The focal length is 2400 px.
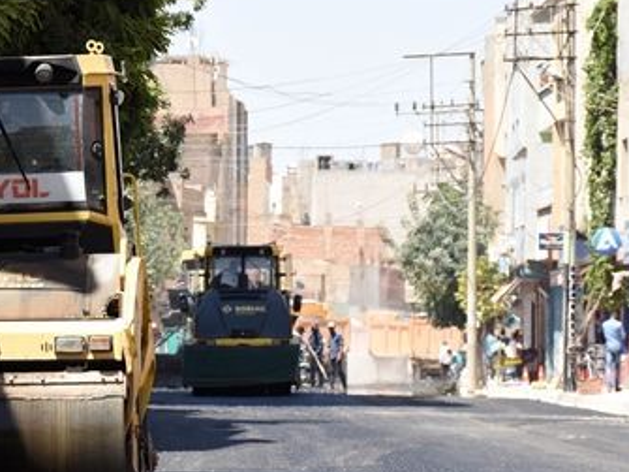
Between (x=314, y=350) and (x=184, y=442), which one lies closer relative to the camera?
(x=184, y=442)

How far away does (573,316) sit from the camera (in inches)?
2497

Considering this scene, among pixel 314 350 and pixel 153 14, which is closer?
pixel 153 14

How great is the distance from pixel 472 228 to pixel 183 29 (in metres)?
37.8

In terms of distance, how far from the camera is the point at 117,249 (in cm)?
1518

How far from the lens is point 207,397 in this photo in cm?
4465

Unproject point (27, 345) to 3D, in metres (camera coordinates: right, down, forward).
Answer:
(-1.64, 0.62, 13.67)

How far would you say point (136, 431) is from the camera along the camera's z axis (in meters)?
14.5

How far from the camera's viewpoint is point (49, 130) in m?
15.3

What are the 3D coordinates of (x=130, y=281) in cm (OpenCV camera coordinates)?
(-109, 27, 1421)

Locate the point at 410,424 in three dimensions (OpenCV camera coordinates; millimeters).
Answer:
(1187, 2327, 29683)

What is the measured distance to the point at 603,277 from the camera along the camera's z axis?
213ft

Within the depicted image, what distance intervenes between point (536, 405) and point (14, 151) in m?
28.6

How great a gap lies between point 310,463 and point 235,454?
5.74 feet

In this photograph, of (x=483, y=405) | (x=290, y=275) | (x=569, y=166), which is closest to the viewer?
(x=483, y=405)

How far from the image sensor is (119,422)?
13616 mm

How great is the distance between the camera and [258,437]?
26336 millimetres

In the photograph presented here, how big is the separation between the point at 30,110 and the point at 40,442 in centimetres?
263

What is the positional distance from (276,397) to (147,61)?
737 inches

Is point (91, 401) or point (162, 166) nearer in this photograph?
point (91, 401)

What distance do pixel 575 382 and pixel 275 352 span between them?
44.5 feet

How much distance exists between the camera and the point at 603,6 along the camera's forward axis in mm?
67433

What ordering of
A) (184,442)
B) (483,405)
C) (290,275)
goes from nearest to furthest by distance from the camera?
1. (184,442)
2. (483,405)
3. (290,275)
